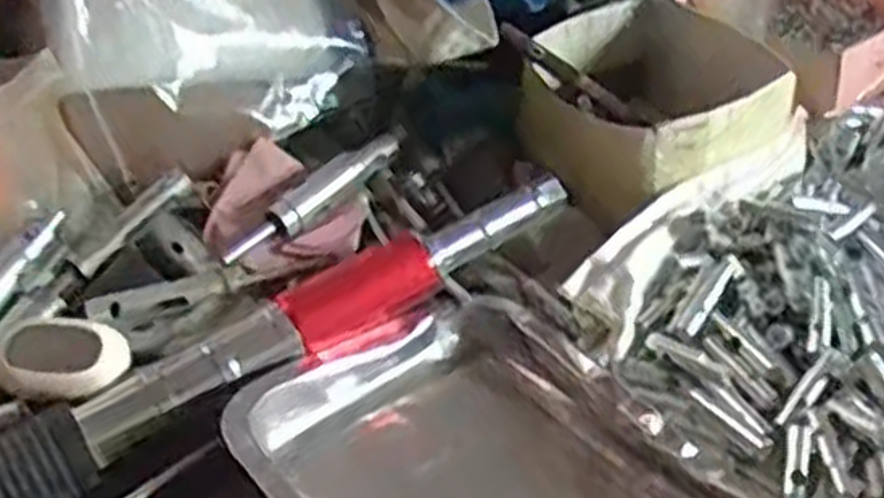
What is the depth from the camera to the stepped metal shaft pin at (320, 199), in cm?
61.8
